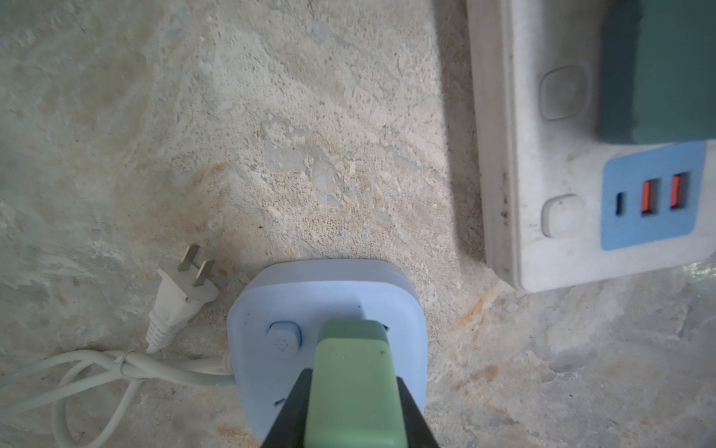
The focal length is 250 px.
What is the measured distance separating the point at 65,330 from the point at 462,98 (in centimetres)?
26.9

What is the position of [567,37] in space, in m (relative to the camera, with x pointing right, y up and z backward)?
(0.074, 0.062, -0.083)

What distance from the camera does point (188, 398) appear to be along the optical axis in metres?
0.17

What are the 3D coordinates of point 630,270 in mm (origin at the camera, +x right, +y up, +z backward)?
(118, -12, -103)

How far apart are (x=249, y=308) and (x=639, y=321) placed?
21.4cm

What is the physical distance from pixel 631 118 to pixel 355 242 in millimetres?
109

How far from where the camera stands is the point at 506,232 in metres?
0.11

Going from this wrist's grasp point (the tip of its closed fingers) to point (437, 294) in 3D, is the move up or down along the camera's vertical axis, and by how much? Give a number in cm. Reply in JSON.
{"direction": "up", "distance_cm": 2.1}

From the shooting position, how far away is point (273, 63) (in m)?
0.12

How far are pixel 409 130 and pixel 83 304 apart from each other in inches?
8.54

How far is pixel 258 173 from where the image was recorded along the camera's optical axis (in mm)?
130

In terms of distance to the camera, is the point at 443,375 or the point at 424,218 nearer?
the point at 424,218

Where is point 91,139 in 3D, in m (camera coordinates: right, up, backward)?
(-0.132, 0.048, -0.129)

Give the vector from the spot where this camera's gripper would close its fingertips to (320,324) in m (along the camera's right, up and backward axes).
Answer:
(-0.011, 0.014, -0.022)

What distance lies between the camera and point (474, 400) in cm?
16.2

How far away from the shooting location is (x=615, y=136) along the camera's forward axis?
0.08 m

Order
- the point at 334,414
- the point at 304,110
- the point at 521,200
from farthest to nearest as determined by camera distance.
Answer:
the point at 304,110, the point at 521,200, the point at 334,414

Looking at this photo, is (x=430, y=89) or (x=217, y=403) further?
(x=217, y=403)

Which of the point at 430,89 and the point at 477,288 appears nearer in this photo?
the point at 430,89

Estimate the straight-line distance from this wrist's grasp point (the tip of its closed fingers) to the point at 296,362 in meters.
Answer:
0.04

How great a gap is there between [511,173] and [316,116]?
88 millimetres

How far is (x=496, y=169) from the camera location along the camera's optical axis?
4.12 inches

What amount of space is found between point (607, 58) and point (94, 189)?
0.23 m

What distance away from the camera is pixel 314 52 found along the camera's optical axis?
0.11m

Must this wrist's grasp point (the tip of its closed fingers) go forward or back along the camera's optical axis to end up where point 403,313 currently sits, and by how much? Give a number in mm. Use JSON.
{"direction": "forward", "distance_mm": 19}

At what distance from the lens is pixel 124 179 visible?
0.440 feet

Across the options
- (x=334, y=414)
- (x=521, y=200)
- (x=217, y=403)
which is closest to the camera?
(x=334, y=414)
